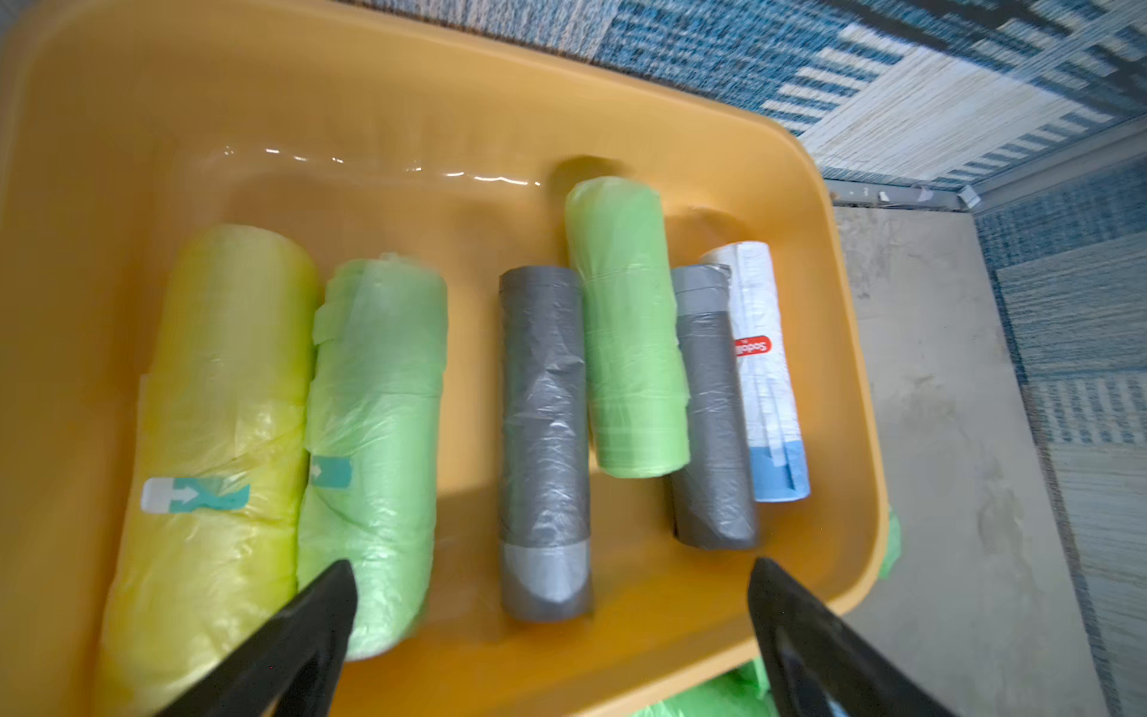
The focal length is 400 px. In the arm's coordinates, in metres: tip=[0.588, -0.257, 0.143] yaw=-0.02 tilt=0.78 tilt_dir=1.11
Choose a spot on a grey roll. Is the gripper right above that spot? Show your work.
Grey roll: pixel (543, 491)
Where the gripper would land: (467, 508)
Offset right in the image ~ 0.023 m
Offset up in the image ~ 0.010 m
Image right, in the arm's axes = (cos(yaw), sin(yaw)) = (cos(-0.02), sin(-0.02)) = (1.000, -0.020)
Image up, in the arm's axes = (-sin(yaw), cos(yaw)) = (0.020, 1.000)
Move = offset right * image right + offset up * image up = 0.023 * (1.000, -0.020) + 0.010 * (0.020, 1.000) = (0.023, 0.010) m
Goal = tip + move = (0.588, -0.257) + (0.023, 0.010) = (0.611, -0.247) m
Distance to move = sqrt(0.023**2 + 0.010**2) = 0.025 m
Lined up (within 0.02 m)? 0.025 >= 0.02, so no
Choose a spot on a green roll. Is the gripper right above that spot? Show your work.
Green roll: pixel (615, 222)
Where the gripper would land: (467, 508)
Offset right in the image ~ 0.056 m
Offset up in the image ~ 0.127 m
Image right, in the arm's axes = (cos(yaw), sin(yaw)) = (cos(-0.02), sin(-0.02)) = (1.000, -0.020)
Image up, in the arm's axes = (-sin(yaw), cos(yaw)) = (0.020, 1.000)
Move = offset right * image right + offset up * image up = 0.056 * (1.000, -0.020) + 0.127 * (0.020, 1.000) = (0.059, 0.126) m
Goal = tip + move = (0.588, -0.257) + (0.059, 0.126) = (0.647, -0.131) m
Distance to move = sqrt(0.059**2 + 0.126**2) = 0.139 m
Lined up (within 0.02 m)? 0.139 >= 0.02, so no
